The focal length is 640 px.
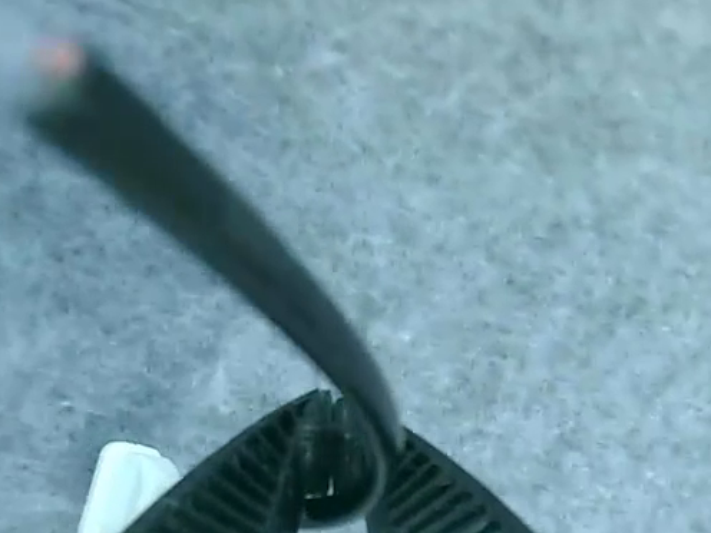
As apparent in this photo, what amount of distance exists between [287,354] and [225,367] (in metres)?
0.016

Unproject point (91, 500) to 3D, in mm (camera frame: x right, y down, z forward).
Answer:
(-65, 58, 161)

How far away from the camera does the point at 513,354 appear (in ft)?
0.556

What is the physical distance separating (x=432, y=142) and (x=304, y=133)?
0.032m

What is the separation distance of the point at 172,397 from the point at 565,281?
0.105 meters

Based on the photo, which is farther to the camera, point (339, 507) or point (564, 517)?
point (564, 517)

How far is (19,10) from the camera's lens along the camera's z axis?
155 mm

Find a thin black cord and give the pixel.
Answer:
(218, 247)

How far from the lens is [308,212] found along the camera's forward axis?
0.162 m

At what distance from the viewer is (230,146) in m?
0.159

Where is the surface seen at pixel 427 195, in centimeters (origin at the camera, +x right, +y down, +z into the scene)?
(1.8, -1.8, 16.5)

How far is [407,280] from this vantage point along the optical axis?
0.165 meters

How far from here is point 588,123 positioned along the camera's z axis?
167 mm

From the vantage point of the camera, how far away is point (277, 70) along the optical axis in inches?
6.28

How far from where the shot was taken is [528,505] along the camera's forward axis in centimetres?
17.4

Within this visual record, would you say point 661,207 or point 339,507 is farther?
point 661,207

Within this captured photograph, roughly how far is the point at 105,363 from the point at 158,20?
3.25 inches
